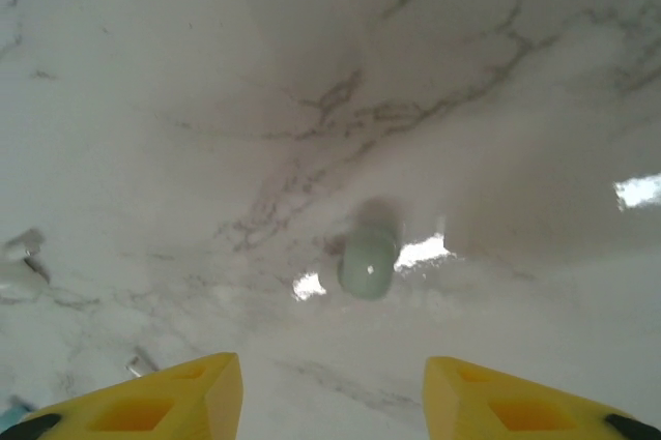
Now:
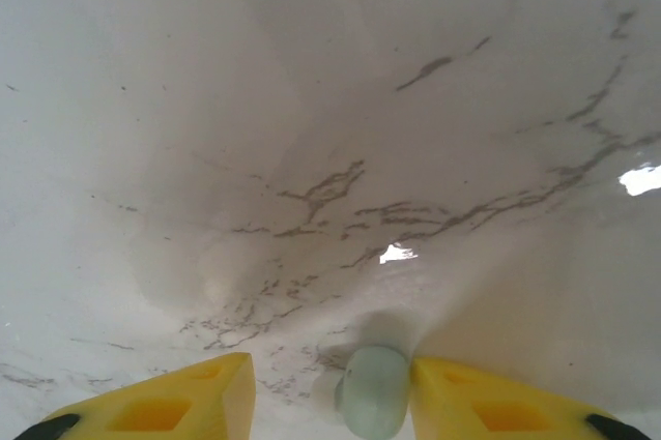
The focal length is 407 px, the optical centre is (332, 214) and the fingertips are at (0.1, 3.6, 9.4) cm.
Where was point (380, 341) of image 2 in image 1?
[373, 224]
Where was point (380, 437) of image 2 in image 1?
[373, 295]
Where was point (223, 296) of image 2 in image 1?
[251, 198]
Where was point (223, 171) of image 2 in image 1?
[259, 87]
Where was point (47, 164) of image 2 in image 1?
[124, 91]
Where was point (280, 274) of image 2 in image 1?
[297, 173]
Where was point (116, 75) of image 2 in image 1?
[186, 15]
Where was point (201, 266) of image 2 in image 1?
[236, 172]
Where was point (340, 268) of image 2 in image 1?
[343, 162]
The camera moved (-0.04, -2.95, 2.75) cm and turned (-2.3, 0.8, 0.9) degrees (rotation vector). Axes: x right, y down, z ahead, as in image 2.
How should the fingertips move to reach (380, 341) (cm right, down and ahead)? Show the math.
Match in image 1: (373, 224)
Lens distortion: small
Corrected for the turn = (373, 224) rotated by (2.3, -0.8, -0.9) degrees = (367, 207)
Shift in y = 207 - 341 = -134 px
Pixels from centre = 207 - 214 = -7 px
Depth = (focal length × move down - pixels from centre × move ahead) / shift = (407 × (-2.95) - (-7) × 2.75) / (-134) = (-1200.65 - (-19.25)) / (-134) = -1181.4 / (-134) = 8.8 cm
Right of the camera = (x - centre x) × depth / focal length = (380 - 332) × 8.8 / 407 = 1.0 cm
Down from the camera = (y - centre y) × depth / focal length = (341 - 214) × 8.8 / 407 = 2.7 cm
From the fingertips = (right, down, depth) - fingertips = (1.0, 2.7, 8.8) - (0.1, 3.6, 9.4) = (0.9, -0.9, -0.6) cm
Between the fingers? yes
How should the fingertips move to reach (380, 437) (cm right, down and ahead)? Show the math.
Match in image 1: (373, 295)
Lens distortion: small
Corrected for the turn = (373, 295) rotated by (2.3, -0.8, -0.9) degrees = (368, 277)
Shift in y = 277 - 437 = -160 px
Pixels from centre = 277 - 214 = 63 px
Depth = (focal length × move down - pixels from centre × move ahead) / shift = (407 × (-2.95) - 63 × 2.75) / (-160) = (-1200.65 - 173.25) / (-160) = -1373.9 / (-160) = 8.6 cm
Right of the camera = (x - centre x) × depth / focal length = (380 - 332) × 8.6 / 407 = 1.0 cm
Down from the camera = (y - centre y) × depth / focal length = (437 - 214) × 8.6 / 407 = 4.7 cm
From the fingertips = (right, down, depth) - fingertips = (1.0, 4.7, 8.6) - (0.1, 3.6, 9.4) = (0.9, 1.1, -0.8) cm
Between the fingers? yes
